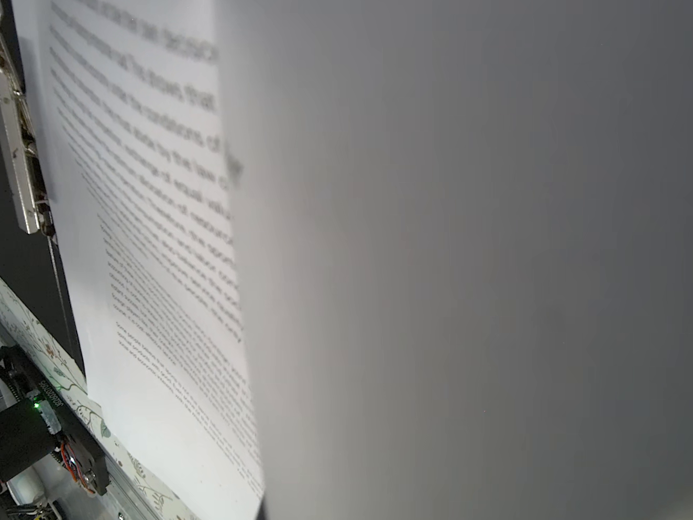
Range to the surface at (68, 450)? No need to be exact. Tell me briefly. -> Close to 33 cm.
how far behind the surface at (187, 223), depth-wise, is the surface at (31, 193)? No need to be exact. Tell me briefly. -> Roughly 4 cm.
Has the surface at (151, 495) got more than 60 cm of space between it and the camera? -> no
Is the surface at (125, 341) located more distant from the camera compared to the surface at (20, 301)? -> no
